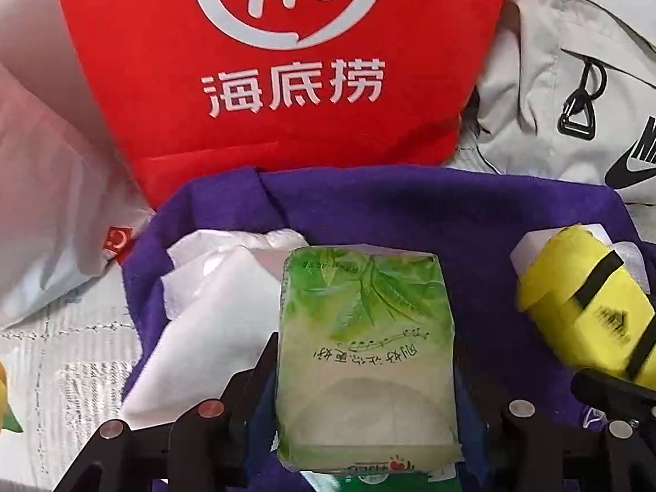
Q1. Does the width of the green tissue pack at (365, 323) exceed 130mm?
A1. No.

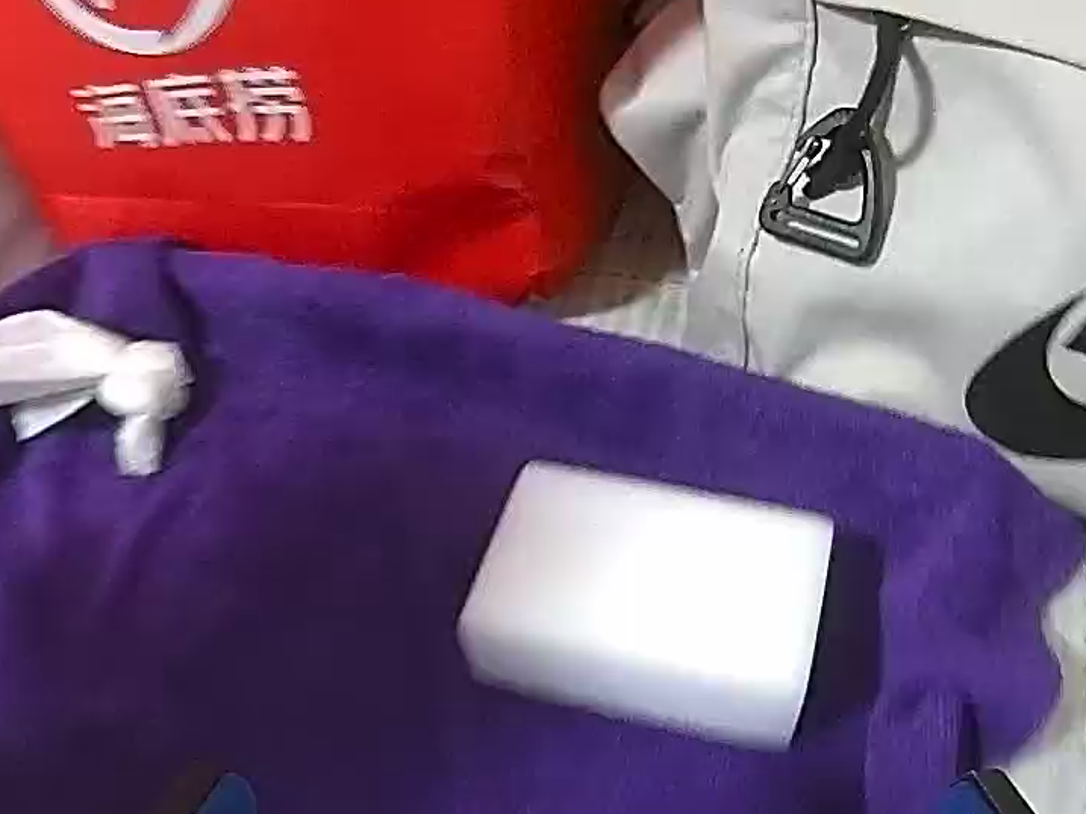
Q2. Does the width of the white foam sponge exceed 40mm?
A2. Yes.

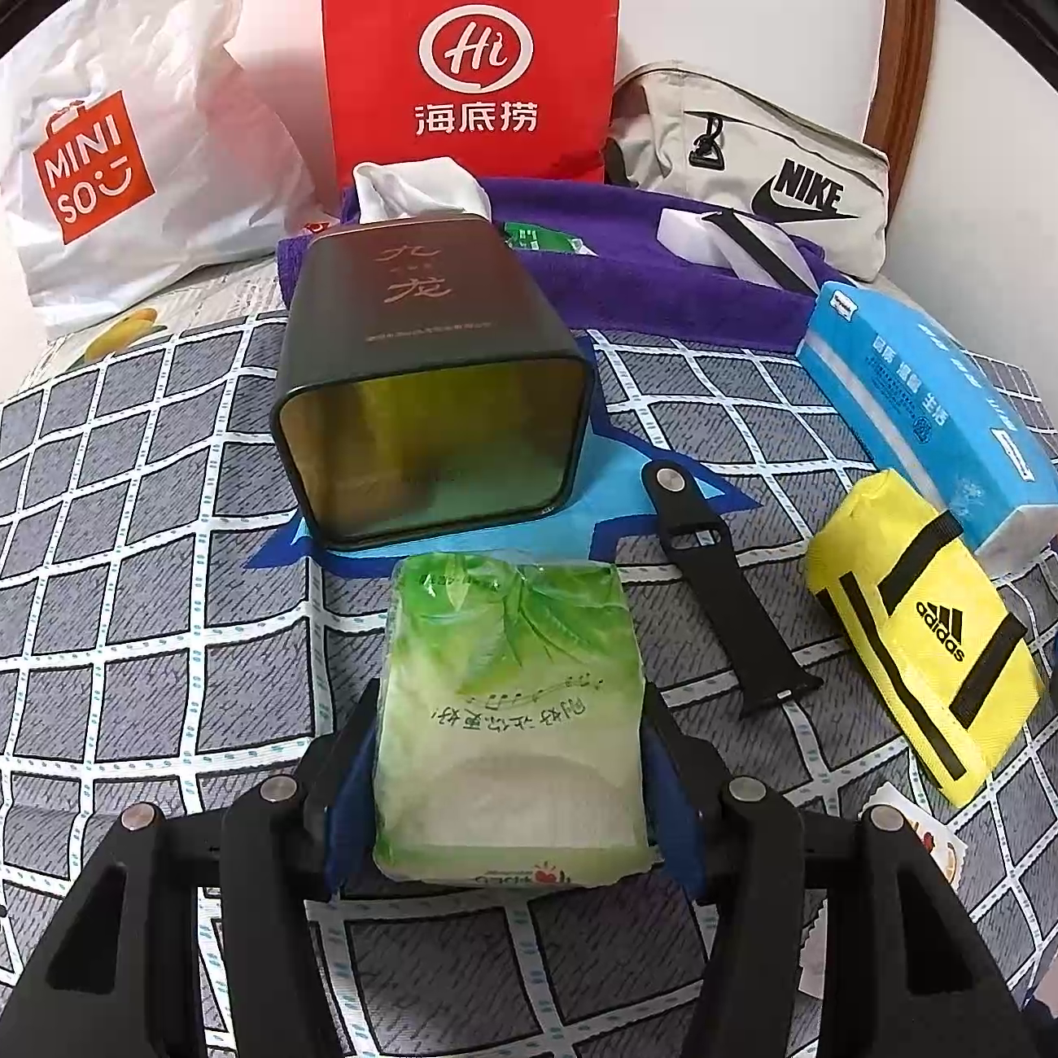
Q3. Does the width of the green packet at (509, 769) exceed 71mm?
A3. No.

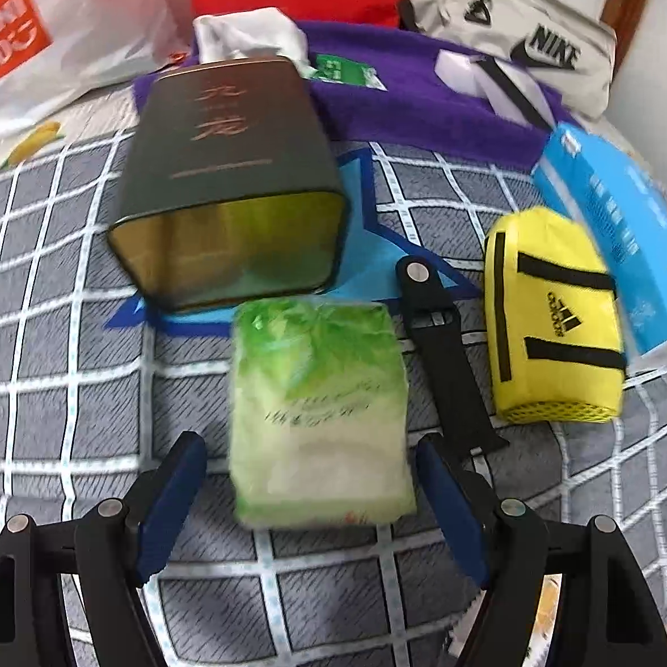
Q4. Does the width of the green wet-wipe packet at (318, 383) exceed 30mm?
A4. Yes.

